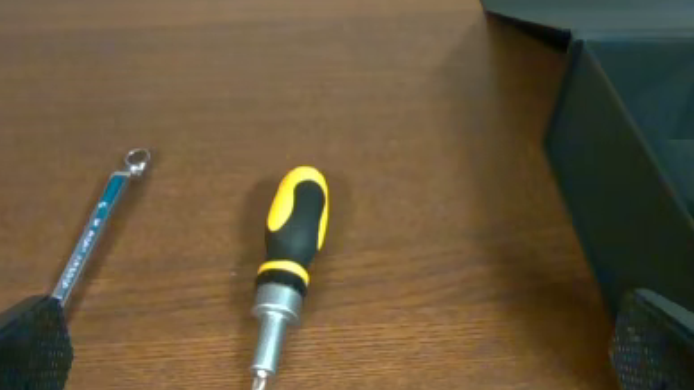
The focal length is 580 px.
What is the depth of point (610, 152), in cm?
27.9
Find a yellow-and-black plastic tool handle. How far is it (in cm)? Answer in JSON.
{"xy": [297, 215], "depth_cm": 28.6}
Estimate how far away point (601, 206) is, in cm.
28.8
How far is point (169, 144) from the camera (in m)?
0.37
